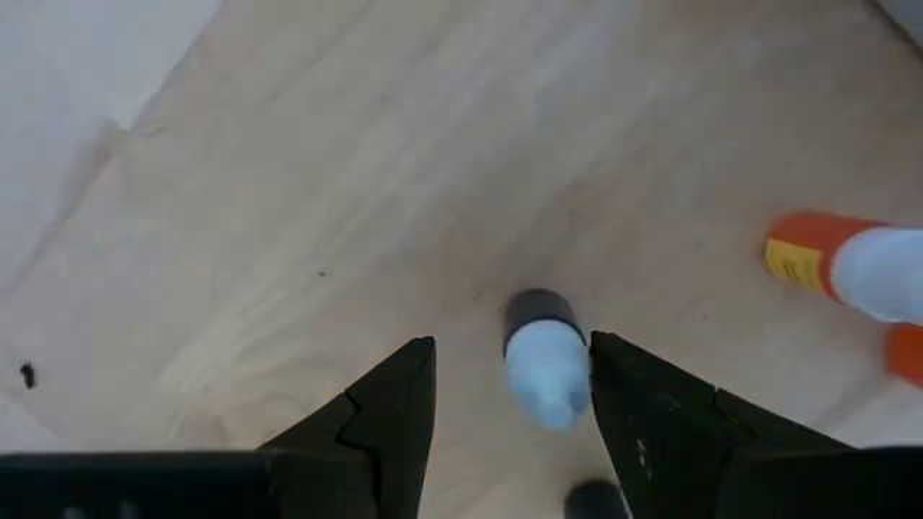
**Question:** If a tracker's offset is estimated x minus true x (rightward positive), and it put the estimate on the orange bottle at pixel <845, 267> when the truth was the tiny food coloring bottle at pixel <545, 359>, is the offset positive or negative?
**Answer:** positive

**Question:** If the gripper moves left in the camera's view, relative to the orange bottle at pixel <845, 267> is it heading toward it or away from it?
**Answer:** away from it

